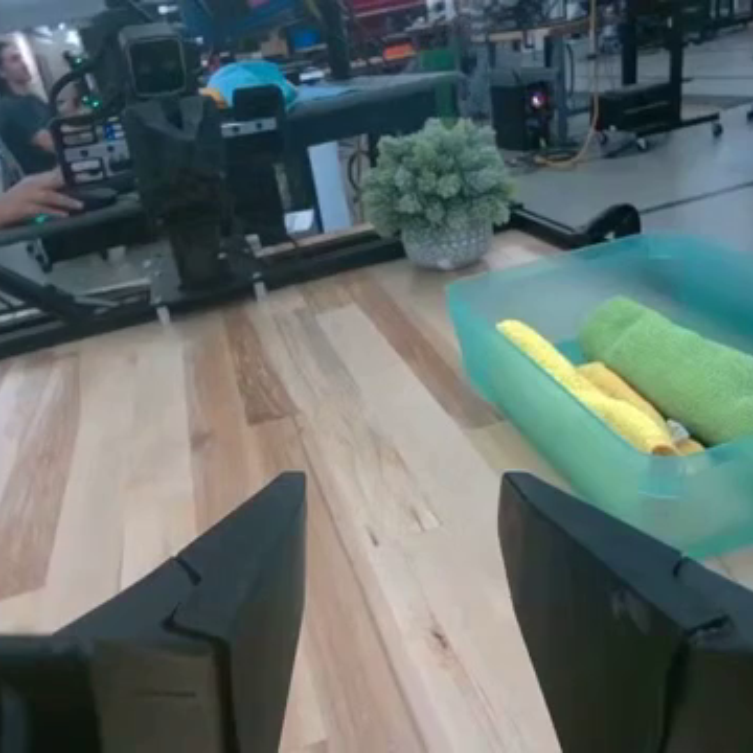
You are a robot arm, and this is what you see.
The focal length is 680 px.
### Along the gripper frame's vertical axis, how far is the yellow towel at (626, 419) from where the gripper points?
down 8 cm

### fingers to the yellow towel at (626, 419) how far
roughly 26 cm

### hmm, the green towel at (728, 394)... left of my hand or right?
right

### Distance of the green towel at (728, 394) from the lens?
roughly 37 cm

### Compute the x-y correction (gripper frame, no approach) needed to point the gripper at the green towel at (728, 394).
right 20 cm and down 8 cm

